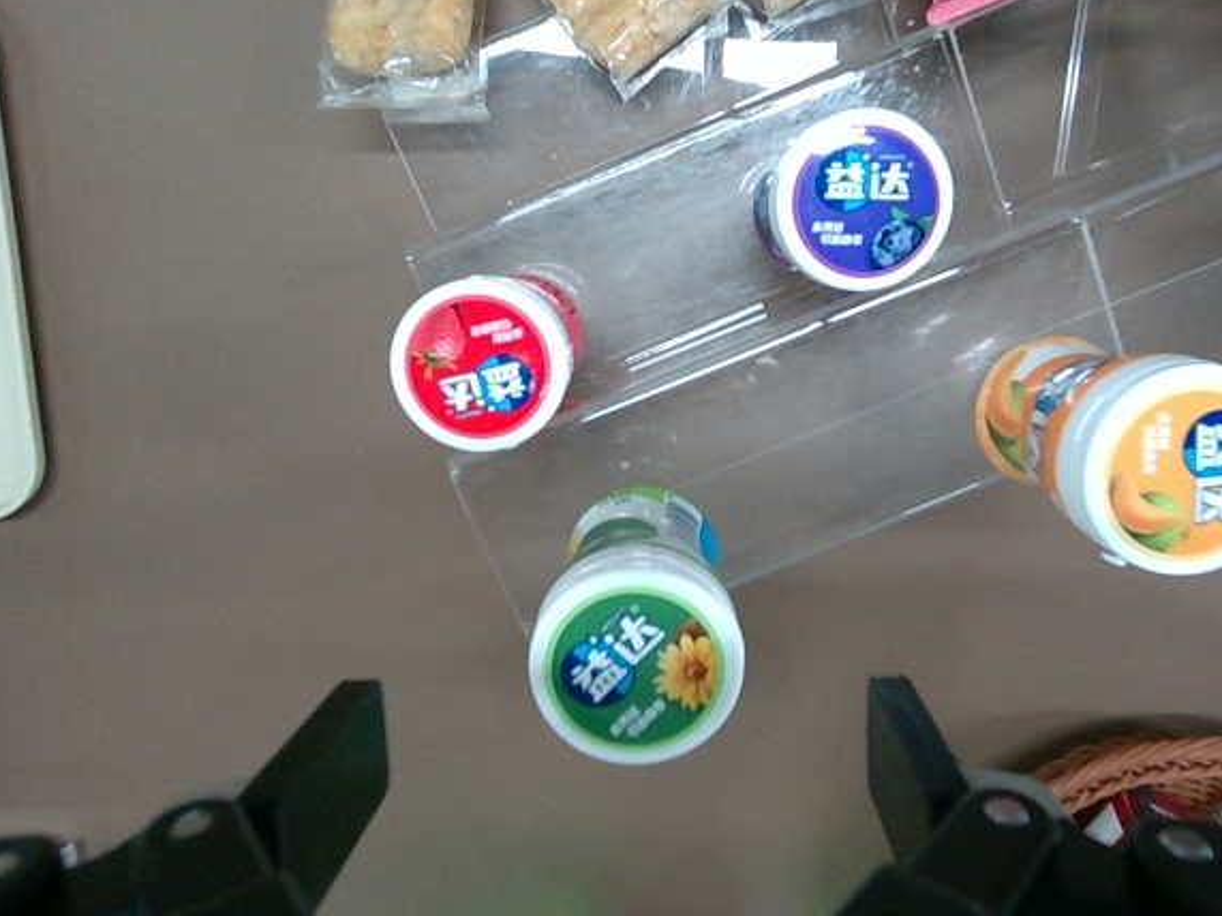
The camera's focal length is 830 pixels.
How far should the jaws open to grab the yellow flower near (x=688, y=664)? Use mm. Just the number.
15
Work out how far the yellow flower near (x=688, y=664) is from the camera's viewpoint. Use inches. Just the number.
8.1
